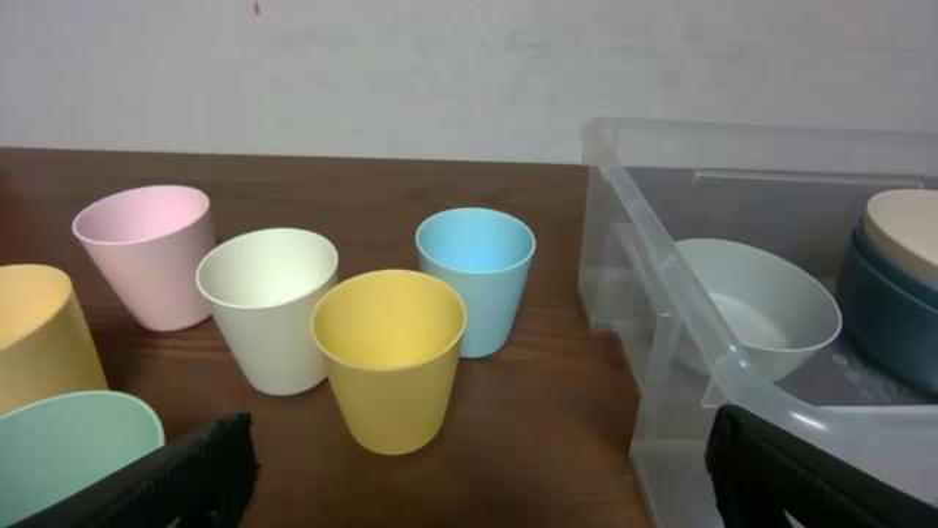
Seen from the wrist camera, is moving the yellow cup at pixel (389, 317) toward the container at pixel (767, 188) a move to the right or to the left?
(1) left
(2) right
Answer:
2
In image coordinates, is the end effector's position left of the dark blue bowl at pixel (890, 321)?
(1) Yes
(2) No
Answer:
1
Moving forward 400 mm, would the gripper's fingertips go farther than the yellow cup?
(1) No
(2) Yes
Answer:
2
